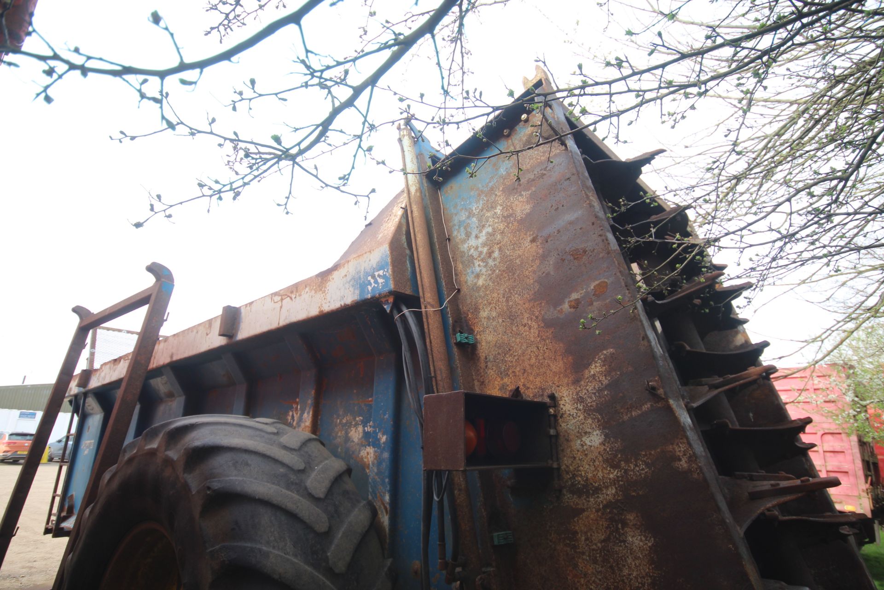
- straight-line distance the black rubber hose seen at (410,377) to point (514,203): 2.9 feet
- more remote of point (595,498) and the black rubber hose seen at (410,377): the black rubber hose seen at (410,377)
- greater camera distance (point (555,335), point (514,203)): point (514,203)
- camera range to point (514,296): 7.1 feet
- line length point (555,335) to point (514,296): 0.9 feet
